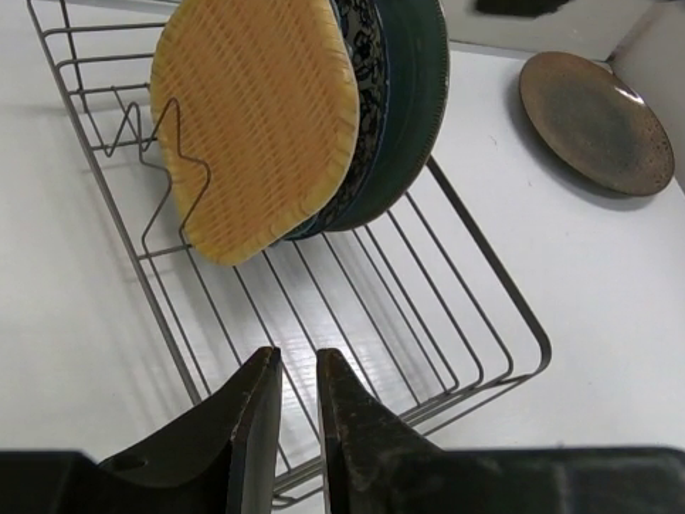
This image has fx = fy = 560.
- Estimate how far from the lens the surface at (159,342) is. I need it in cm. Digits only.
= 40.9
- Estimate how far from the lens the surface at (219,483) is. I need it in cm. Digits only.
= 6.7
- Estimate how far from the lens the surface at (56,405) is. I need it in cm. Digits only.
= 36.0
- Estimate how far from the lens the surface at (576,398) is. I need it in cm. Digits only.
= 53.3
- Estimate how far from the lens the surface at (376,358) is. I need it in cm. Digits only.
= 46.8
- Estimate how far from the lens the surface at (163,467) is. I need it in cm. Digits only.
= 6.7
